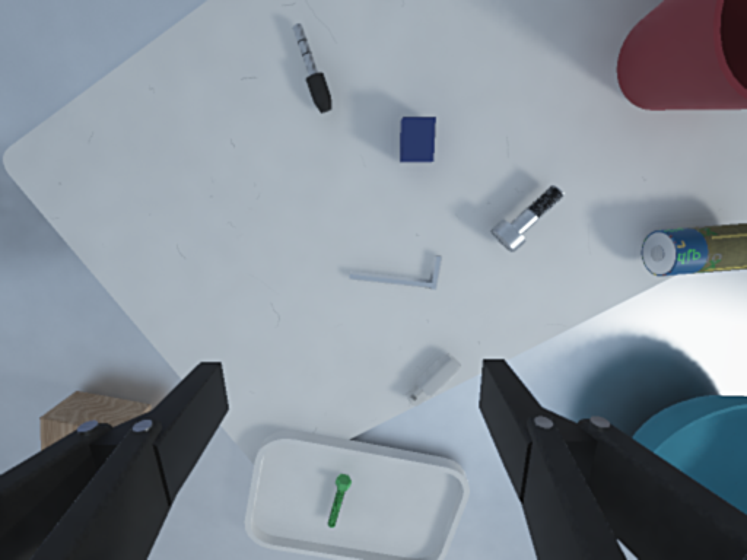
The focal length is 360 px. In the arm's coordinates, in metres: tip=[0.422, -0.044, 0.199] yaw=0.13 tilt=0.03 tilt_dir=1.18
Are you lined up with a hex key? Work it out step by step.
Hex key: at (403, 280)
Where the gripper would land: (361, 280)
Gap right in the picture ≈ 0.032 m
Gap up in the picture ≈ 0.002 m
Picture right, in the arm's axes = (cos(yaw), sin(yaw)) = (cos(0.13), sin(0.13)) = (0.992, 0.130)
Picture up, in the arm's axes = (-sin(yaw), cos(yaw)) = (-0.130, 0.992)
Move = gap right · picture right + gap up · picture up = 0.032 · (0.992, 0.130) + 0.002 · (-0.130, 0.992) = (0.031, 0.006) m
New position = tip + move = (0.422, -0.044) + (0.031, 0.006) = (0.453, -0.038) m
Distance to move = √(0.031² + 0.006²) = 0.032 m
Lined up (within 0.02 m)? 0.032 ≥ 0.02, so no
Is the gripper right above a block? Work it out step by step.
Block: at (417, 139)
Where the gripper would land: (361, 280)
Gap right in the picture ≈ 0.038 m
Gap up in the picture ≈ 0.100 m
Picture right, in the arm's axes = (cos(yaw), sin(yaw)) = (cos(0.13), sin(0.13)) = (0.992, 0.130)
Picture up, in the arm's axes = (-sin(yaw), cos(yaw)) = (-0.130, 0.992)
Move = gap right · picture right + gap up · picture up = 0.038 · (0.992, 0.130) + 0.100 · (-0.130, 0.992) = (0.025, 0.104) m
New position = tip + move = (0.422, -0.044) + (0.025, 0.104) = (0.447, 0.060) m
Distance to move = √(0.025² + 0.104²) = 0.107 m
Lined up (within 0.02 m)? 0.107 ≥ 0.02, so no
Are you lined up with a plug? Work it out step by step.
Plug: at (434, 379)
Where the gripper would land: (361, 280)
Gap right in the picture ≈ 0.057 m
Gap up in the picture ≈ -0.080 m
Picture right, in the arm's axes = (cos(yaw), sin(yaw)) = (cos(0.13), sin(0.13)) = (0.992, 0.130)
Picture up, in the arm's axes = (-sin(yaw), cos(yaw)) = (-0.130, 0.992)
Move = gap right · picture right + gap up · picture up = 0.057 · (0.992, 0.130) + (-0.080) · (-0.130, 0.992) = (0.067, -0.072) m
New position = tip + move = (0.422, -0.044) + (0.067, -0.072) = (0.489, -0.116) m
Distance to move = √(0.067² + (-0.072)²) = 0.098 m
Lined up (within 0.02 m)? 0.098 ≥ 0.02, so no
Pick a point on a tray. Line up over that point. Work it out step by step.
Tray: at (375, 505)
Where the gripper would land: (361, 280)
Gap right in the picture ≈ 0.009 m
Gap up in the picture ≈ -0.217 m
Picture right, in the arm's axes = (cos(yaw), sin(yaw)) = (cos(0.13), sin(0.13)) = (0.992, 0.130)
Picture up, in the arm's axes = (-sin(yaw), cos(yaw)) = (-0.130, 0.992)
Move = gap right · picture right + gap up · picture up = 0.009 · (0.992, 0.130) + (-0.217) · (-0.130, 0.992) = (0.037, -0.214) m
New position = tip + move = (0.422, -0.044) + (0.037, -0.214) = (0.459, -0.258) m
Distance to move = √(0.037² + (-0.214)²) = 0.217 m
Already lined up (within 0.02 m)? 0.217 ≥ 0.02, so no
